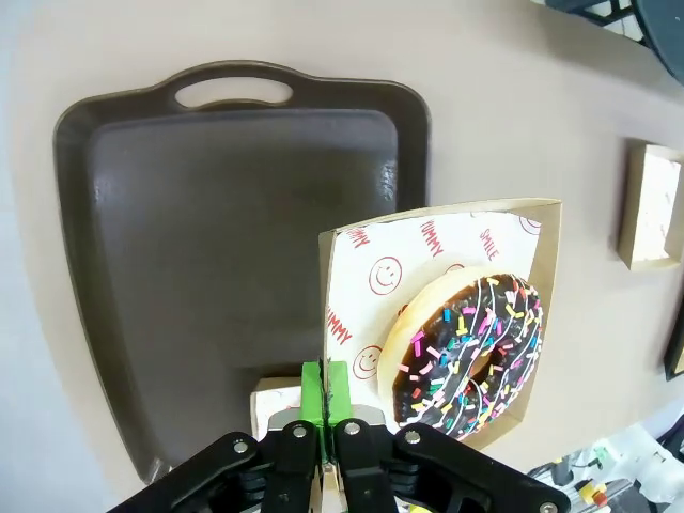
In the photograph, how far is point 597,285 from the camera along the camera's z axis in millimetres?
392

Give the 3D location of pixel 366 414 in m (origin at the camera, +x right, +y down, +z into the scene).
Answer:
(0.010, 0.048, 0.117)

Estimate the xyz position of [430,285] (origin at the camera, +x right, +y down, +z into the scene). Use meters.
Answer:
(0.038, 0.009, 0.150)

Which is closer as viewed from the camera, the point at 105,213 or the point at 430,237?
the point at 430,237

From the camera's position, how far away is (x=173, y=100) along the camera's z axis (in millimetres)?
251

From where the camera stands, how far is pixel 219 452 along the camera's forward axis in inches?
3.71

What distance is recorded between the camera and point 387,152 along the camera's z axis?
300 mm

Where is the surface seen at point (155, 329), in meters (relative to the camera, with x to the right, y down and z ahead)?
(-0.156, 0.057, 0.310)

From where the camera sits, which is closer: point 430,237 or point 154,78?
point 430,237

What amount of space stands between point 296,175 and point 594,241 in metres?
0.335

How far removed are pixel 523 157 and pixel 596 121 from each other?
11.5cm

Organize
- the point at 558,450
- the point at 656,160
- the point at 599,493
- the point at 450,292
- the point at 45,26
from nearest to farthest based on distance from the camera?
the point at 450,292, the point at 45,26, the point at 656,160, the point at 558,450, the point at 599,493

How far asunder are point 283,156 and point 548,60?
27.1 centimetres

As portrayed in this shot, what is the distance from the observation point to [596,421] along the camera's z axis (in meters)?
0.485

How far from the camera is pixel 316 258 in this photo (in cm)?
31.6

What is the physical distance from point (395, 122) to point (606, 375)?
0.470m

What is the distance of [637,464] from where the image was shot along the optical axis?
60.3 centimetres

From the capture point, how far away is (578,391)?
1.462 ft

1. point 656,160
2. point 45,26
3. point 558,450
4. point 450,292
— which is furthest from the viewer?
point 558,450

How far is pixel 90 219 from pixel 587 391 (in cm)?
62.6

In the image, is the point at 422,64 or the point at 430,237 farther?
the point at 422,64

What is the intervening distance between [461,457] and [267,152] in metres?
0.252

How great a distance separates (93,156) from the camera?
0.258 metres
